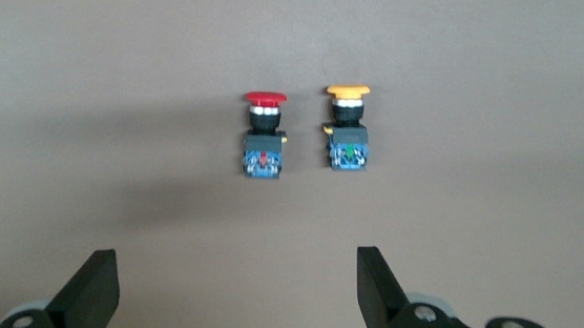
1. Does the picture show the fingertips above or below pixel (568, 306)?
The fingertips appear above pixel (568, 306) in the picture.
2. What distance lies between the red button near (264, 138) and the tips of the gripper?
It's 20.4 cm.
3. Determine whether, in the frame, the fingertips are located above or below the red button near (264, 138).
The fingertips appear below the red button near (264, 138) in the frame.
